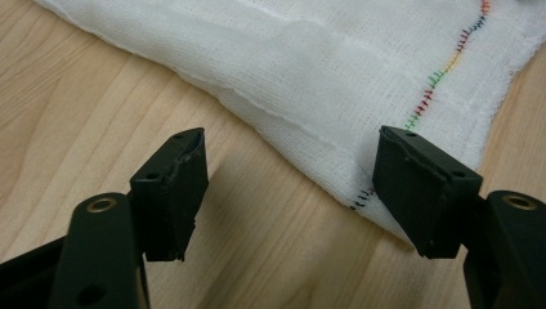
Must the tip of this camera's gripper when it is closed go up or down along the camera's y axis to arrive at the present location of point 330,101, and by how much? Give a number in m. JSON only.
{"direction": "up", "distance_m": 0.026}

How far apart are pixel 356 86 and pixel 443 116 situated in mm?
34

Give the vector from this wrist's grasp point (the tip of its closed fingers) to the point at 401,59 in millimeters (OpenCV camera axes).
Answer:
(42, -45, 1)

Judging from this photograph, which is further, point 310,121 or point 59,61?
point 59,61

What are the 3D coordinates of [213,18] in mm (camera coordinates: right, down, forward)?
(-26, -61, 124)

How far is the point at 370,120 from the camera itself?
102mm

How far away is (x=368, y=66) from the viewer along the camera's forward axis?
0.364ft

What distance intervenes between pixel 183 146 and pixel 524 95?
0.14 m

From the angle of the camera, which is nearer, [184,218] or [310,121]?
[184,218]

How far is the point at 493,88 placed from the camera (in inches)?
4.75

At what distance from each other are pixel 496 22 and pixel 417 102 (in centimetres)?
7.0

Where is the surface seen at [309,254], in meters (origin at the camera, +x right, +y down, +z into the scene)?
(0.013, 0.035, 0.098)

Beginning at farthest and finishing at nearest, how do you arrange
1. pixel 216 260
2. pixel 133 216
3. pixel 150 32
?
pixel 150 32 → pixel 216 260 → pixel 133 216

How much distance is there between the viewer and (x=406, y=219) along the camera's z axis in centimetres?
8.0

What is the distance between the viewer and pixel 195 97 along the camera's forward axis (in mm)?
120

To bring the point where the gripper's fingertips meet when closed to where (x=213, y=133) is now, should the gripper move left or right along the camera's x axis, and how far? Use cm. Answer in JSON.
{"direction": "left", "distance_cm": 3.5}

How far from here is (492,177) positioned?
4.29 inches

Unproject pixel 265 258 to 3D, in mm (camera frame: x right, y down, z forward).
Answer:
(-2, 37, 98)

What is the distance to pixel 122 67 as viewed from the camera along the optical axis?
0.12 m

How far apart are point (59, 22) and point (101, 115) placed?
59mm

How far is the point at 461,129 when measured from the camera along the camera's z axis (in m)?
0.10

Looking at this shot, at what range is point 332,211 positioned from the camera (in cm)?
10.4

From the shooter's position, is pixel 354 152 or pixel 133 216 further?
pixel 354 152

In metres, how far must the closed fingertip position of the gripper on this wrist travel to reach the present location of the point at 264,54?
0.05

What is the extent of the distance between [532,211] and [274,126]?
7.8 centimetres

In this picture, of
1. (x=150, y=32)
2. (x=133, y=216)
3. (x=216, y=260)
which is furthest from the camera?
(x=150, y=32)

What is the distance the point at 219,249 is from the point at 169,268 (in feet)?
0.06
